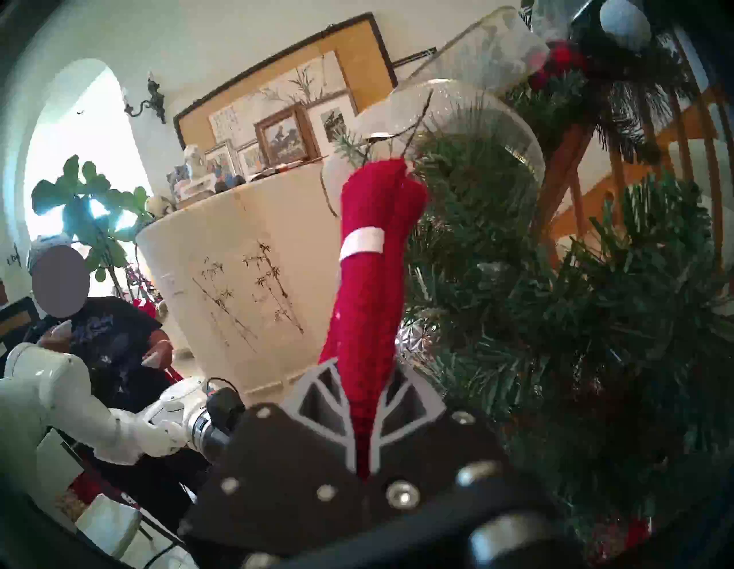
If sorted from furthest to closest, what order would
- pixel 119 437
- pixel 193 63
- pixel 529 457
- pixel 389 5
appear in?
pixel 193 63, pixel 389 5, pixel 119 437, pixel 529 457

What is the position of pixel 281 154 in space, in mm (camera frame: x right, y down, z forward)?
(-471, -747, 1579)

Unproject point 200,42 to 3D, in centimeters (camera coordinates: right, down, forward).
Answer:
(-105.9, -156.9, 148.7)

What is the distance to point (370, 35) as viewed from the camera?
1.35 m

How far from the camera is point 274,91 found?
1530mm

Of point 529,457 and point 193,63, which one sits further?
point 193,63

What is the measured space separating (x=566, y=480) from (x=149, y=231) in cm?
178.1

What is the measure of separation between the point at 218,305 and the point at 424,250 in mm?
1501

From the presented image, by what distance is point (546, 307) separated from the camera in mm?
151

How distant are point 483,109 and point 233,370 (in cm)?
172.1

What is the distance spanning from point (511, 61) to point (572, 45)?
137mm

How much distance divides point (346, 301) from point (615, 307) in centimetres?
14.2

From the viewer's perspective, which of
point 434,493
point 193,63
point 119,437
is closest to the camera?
point 434,493

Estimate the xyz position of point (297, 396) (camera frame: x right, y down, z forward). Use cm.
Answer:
(-1.9, 3.4, 8.1)

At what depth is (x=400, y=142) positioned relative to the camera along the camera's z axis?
0.732 ft

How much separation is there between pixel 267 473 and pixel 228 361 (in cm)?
172.0

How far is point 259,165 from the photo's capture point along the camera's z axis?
1635 mm

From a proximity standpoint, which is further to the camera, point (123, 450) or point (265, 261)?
point (265, 261)

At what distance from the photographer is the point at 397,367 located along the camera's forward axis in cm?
9.7

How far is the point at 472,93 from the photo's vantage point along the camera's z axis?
0.21 m

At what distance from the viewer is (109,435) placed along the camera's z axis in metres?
0.42

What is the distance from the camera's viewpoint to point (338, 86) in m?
1.45

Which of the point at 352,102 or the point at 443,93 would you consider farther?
the point at 352,102
